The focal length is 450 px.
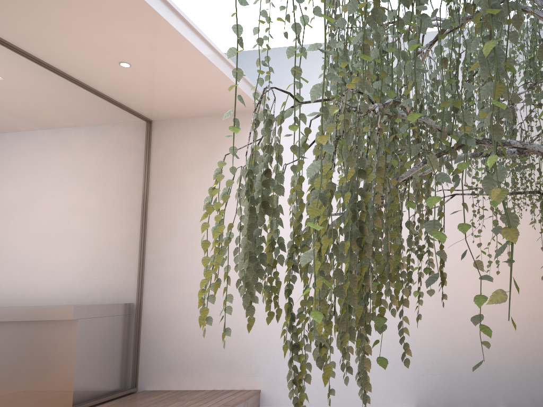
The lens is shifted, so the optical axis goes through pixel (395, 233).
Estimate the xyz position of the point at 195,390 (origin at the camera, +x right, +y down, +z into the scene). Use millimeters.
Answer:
(-1703, 1348, 3833)

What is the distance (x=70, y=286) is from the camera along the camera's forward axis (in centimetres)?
326

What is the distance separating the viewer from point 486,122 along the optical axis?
599mm

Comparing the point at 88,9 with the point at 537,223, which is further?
the point at 537,223

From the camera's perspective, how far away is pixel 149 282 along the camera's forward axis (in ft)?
13.2

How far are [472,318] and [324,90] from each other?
0.55m

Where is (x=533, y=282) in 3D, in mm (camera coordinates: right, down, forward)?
(1102, 395, 3585)

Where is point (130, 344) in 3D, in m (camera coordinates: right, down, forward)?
(-2.28, 0.96, 3.85)

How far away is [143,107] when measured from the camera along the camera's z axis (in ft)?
12.8

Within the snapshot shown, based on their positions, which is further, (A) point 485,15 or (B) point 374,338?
(B) point 374,338

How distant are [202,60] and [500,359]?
3.18m

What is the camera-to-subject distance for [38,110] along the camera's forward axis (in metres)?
3.06

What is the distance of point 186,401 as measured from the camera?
3.43 metres

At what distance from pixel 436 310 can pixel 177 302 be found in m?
2.29

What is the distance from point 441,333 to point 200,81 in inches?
109

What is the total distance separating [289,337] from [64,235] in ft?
6.01

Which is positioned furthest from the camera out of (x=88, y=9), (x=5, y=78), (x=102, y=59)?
(x=102, y=59)

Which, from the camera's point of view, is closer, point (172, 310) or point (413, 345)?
point (413, 345)

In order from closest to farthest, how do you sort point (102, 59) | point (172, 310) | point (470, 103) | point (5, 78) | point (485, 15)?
point (485, 15) < point (470, 103) < point (5, 78) < point (102, 59) < point (172, 310)

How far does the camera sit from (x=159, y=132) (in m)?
4.18

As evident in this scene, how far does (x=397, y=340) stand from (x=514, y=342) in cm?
94

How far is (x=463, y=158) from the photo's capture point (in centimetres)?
100

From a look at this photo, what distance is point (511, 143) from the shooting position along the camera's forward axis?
1.16m
